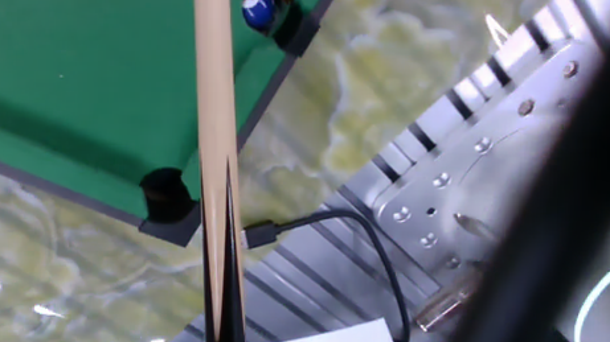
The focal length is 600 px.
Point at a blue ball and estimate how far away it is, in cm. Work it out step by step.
Position in the image: (258, 0)
Opposite edges: (242, 4), (275, 13)
Span in the image = √((275 − 242)² + (13 − 4)²) = 34 px
Physical span ≈ 2.3 cm
Distance from the camera = focal length × physical span ÷ span in the image = 600 × 2.3 ÷ 34 = 40.6 cm
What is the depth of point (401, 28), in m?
0.466
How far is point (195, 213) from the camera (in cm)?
43.2
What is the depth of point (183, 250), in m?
0.539
